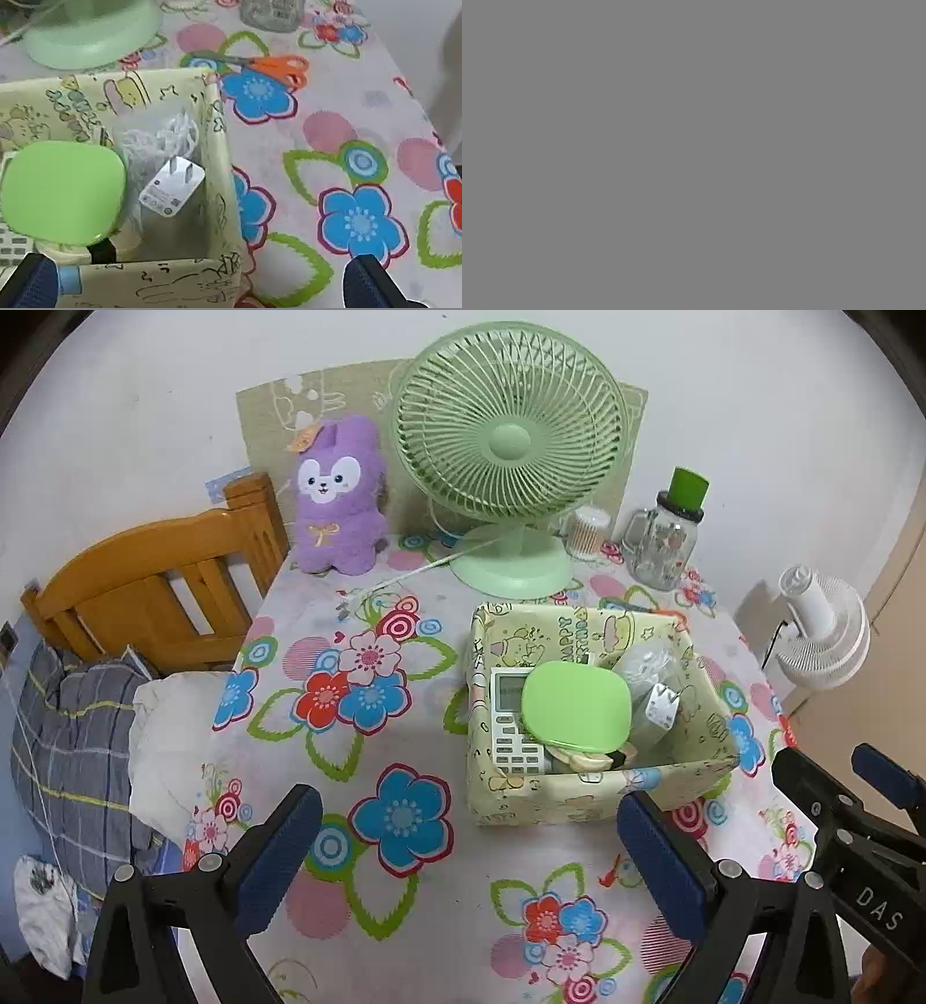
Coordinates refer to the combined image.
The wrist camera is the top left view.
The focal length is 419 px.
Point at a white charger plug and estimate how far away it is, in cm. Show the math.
Position in the image: (169, 192)
Edges: (154, 175), (187, 201)
Apparent span = √((187 - 154)² + (201 - 175)²) = 42 px
True span ≈ 2.9 cm
Distance = focal length × true span / apparent span = 419 × 2.9 / 42 = 28.9 cm
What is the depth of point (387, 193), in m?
0.343
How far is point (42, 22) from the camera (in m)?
0.472
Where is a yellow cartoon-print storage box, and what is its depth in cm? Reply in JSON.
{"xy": [149, 293], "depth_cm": 21.3}
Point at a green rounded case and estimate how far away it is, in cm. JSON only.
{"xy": [63, 188], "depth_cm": 27.5}
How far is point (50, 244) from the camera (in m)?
0.261
